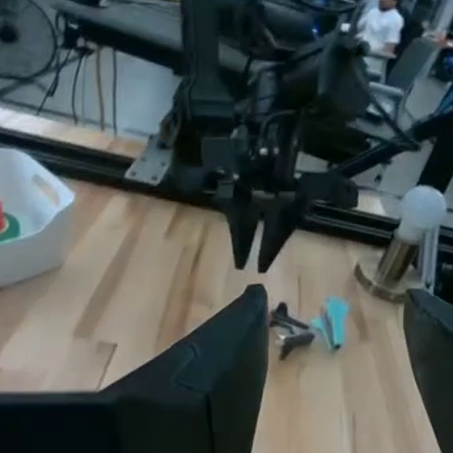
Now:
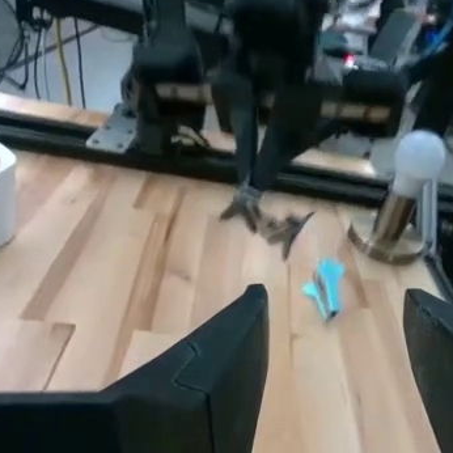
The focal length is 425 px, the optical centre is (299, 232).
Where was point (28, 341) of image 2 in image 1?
[78, 356]
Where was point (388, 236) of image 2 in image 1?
[391, 276]
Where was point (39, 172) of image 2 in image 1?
[84, 199]
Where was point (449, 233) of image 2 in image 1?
[449, 272]
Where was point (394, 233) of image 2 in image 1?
[397, 274]
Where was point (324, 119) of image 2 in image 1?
moved
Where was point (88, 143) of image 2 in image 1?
[126, 175]
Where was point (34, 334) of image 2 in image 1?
[83, 351]
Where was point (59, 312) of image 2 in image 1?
[103, 332]
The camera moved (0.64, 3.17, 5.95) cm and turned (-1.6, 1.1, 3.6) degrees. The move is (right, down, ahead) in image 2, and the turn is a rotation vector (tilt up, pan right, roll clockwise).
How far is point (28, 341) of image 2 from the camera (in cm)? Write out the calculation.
In image 1: (78, 356)
Lens distortion: small
Corrected for the turn = (78, 356) rotated by (1.6, -1.1, -3.6) degrees = (77, 358)
Disparity in x = 77 - 28 = 49 px
Pixels from centre = 77 - 299 = -222 px
Depth = (focal length * move right - pixels from centre * move ahead) / disparity = (425 * 0.64 - (-222) * 5.95) / 49 = (272 - (-1320.9)) / 49 = 1592.9 / 49 = 32.5 cm
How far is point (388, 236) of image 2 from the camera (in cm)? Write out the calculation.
In image 1: (391, 276)
Lens distortion: small
Corrected for the turn = (391, 276) rotated by (1.6, -1.1, -3.6) degrees = (384, 258)
Disparity in y = 258 - 236 = 22 px
Pixels from centre = 258 - 232 = 26 px
Depth = (focal length * move down - pixels from centre * move ahead) / disparity = (425 * 3.17 - 26 * 5.95) / 22 = (1347.25 - 154.7) / 22 = 1192.55 / 22 = 54.2 cm
